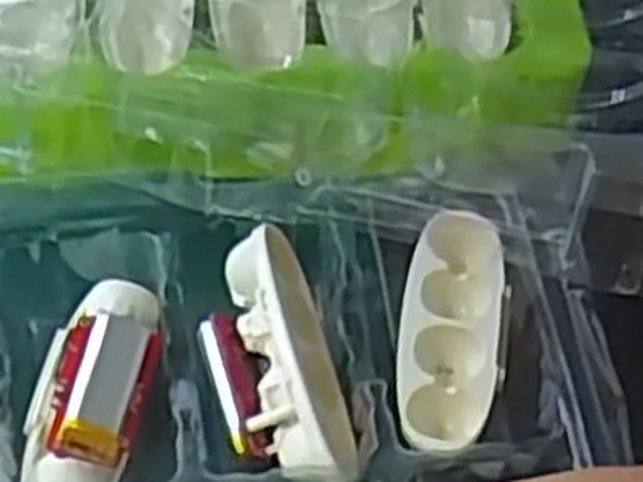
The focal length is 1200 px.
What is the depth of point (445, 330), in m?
0.282
